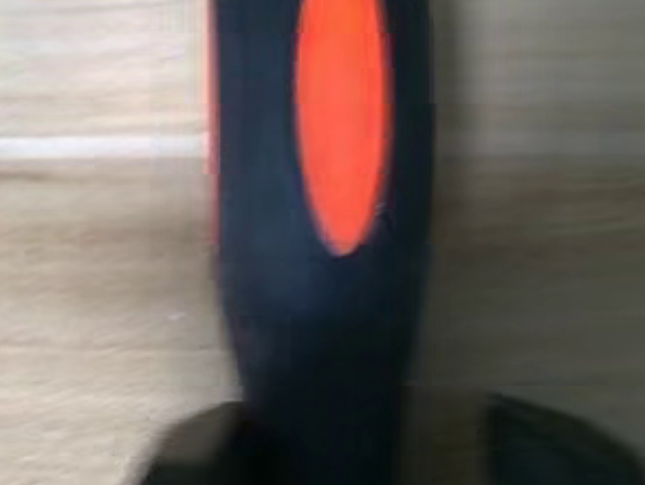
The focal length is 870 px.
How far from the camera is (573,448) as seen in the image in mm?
81

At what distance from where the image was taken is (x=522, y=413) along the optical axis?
90mm

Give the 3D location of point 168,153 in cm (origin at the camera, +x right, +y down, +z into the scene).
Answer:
(-2.0, -1.2, 11.6)

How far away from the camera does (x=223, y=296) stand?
0.09m

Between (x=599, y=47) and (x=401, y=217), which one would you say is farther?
(x=599, y=47)

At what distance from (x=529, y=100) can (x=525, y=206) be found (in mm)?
14

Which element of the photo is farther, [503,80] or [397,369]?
[503,80]

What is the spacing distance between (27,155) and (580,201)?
0.07 metres

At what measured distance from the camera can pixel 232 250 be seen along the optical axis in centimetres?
9.2

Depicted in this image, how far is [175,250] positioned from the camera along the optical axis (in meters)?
0.11

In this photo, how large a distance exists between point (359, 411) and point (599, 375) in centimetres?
3.6

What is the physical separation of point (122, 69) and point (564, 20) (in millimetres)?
58

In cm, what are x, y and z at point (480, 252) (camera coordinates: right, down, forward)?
(2.0, 0.1, 11.2)

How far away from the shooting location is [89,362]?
0.366 feet

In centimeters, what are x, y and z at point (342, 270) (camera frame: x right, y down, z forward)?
(0.2, 0.3, 8.8)

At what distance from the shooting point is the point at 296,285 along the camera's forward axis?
0.289ft

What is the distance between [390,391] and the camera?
0.09m

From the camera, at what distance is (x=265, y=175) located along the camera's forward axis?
0.09 meters

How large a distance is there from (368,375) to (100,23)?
64 mm
